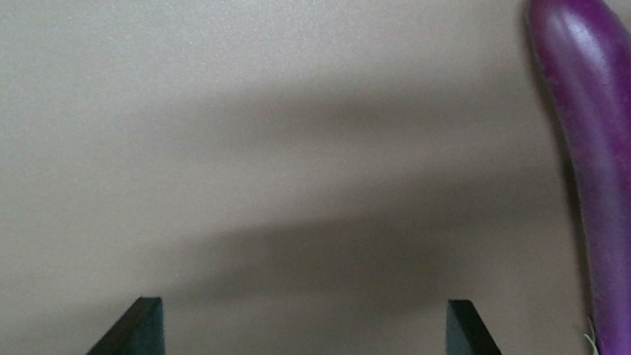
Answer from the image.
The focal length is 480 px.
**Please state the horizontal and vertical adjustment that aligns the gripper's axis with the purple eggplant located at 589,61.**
Shift 0.107 m right and 0.086 m up.

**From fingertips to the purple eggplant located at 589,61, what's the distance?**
It measures 0.139 m.

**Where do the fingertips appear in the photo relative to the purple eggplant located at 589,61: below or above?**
In the photo, the fingertips are below the purple eggplant located at 589,61.

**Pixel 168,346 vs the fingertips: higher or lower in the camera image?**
Pixel 168,346 is lower in the camera image.

